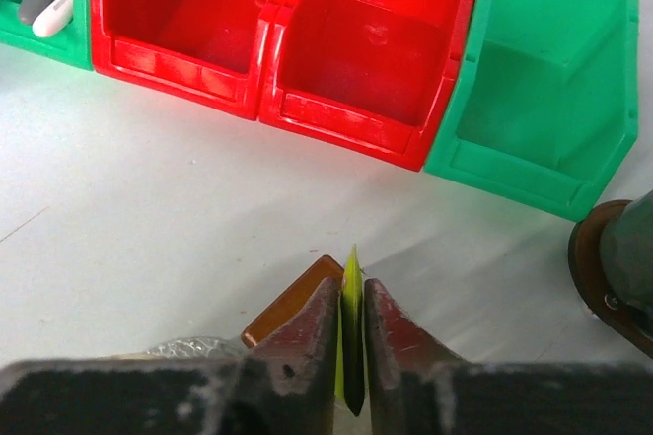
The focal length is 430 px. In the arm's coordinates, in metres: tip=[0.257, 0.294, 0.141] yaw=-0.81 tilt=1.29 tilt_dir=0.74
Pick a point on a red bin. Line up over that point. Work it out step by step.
Red bin: at (364, 58)
Spot straight below the gripper: (332, 345)
Offset right in the image ≈ 0.021 m
Offset up in the image ≈ 0.235 m
Image right, in the arm's axes = (cos(yaw), sin(yaw)) = (cos(-0.81), sin(-0.81)) = (0.689, -0.724)
Image up, in the arm's axes = (-sin(yaw), cos(yaw)) = (0.724, 0.689)
Move = offset right × image right + offset up × image up = 0.021 × (0.689, -0.724) + 0.235 × (0.724, 0.689) = (0.185, 0.147) m
Goal = tip + move = (0.257, 0.294) + (0.185, 0.147) = (0.442, 0.441) m
Length of the move = √(0.185² + 0.147²) = 0.236 m
Lined up before moving (within 0.02 m)? 0.236 ≥ 0.02, so no
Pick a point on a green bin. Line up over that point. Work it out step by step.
Green bin: at (538, 130)
Spot straight below the gripper: (332, 345)
Offset right in the image ≈ 0.165 m
Offset up in the image ≈ 0.176 m
Image right, in the arm's axes = (cos(yaw), sin(yaw)) = (cos(-0.81), sin(-0.81)) = (0.689, -0.724)
Image up, in the arm's axes = (-sin(yaw), cos(yaw)) = (0.724, 0.689)
Move = offset right × image right + offset up × image up = 0.165 × (0.689, -0.724) + 0.176 × (0.724, 0.689) = (0.241, 0.002) m
Goal = tip + move = (0.257, 0.294) + (0.241, 0.002) = (0.498, 0.296) m
Length of the move = √(0.241² + 0.002²) = 0.241 m
Lined up before moving (within 0.02 m)? 0.241 ≥ 0.02, so no
